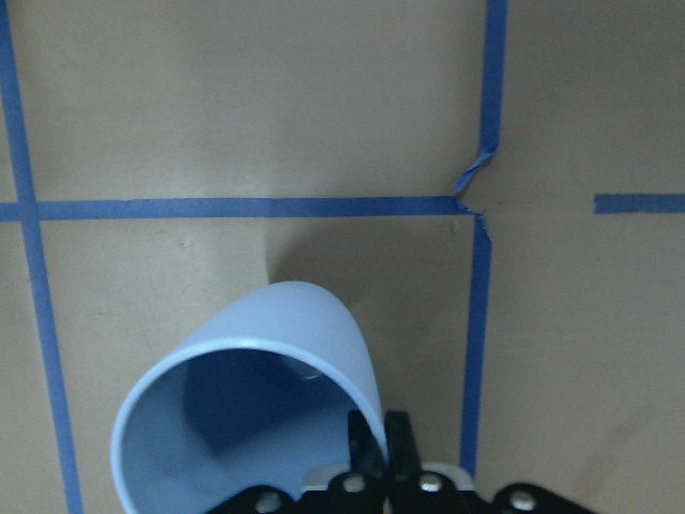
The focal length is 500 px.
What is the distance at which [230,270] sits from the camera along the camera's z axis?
26.7cm

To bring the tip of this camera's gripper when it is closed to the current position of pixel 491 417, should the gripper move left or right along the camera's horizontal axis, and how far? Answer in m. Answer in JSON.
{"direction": "right", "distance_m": 0.071}

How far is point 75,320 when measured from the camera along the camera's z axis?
0.903 ft

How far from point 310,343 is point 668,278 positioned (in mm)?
222

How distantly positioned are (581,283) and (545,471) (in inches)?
4.60

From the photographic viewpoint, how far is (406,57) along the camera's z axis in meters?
0.239

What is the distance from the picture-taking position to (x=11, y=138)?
0.252m

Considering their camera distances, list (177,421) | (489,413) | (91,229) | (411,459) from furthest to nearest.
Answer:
(489,413) > (91,229) > (177,421) > (411,459)

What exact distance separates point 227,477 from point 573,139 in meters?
0.219

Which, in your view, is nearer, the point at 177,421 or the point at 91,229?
the point at 177,421

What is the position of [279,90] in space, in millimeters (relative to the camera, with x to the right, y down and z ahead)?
(-33, -82, 244)

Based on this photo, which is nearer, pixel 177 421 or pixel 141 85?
pixel 177 421

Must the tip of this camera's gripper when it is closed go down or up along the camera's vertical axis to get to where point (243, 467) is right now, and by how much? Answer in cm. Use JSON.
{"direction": "down", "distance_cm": 2.0}

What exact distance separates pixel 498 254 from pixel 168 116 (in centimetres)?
18.3

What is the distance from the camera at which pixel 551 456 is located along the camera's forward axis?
0.290 meters

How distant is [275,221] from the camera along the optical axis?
0.260 meters

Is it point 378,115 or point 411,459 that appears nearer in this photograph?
point 411,459

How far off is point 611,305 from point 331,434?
17.2cm

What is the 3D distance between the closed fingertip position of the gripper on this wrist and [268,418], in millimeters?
70

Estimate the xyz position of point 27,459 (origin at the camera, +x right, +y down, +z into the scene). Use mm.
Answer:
(-193, 123, 297)

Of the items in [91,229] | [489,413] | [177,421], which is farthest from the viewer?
[489,413]

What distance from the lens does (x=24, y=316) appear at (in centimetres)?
27.5

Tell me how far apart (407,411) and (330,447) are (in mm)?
110

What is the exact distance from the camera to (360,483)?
0.113 meters

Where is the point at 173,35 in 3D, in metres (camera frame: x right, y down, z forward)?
(-0.084, -0.107, 0.239)

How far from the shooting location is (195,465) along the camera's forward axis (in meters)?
0.172

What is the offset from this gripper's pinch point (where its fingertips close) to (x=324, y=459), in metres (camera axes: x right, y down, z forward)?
(-0.020, 0.016, 0.021)
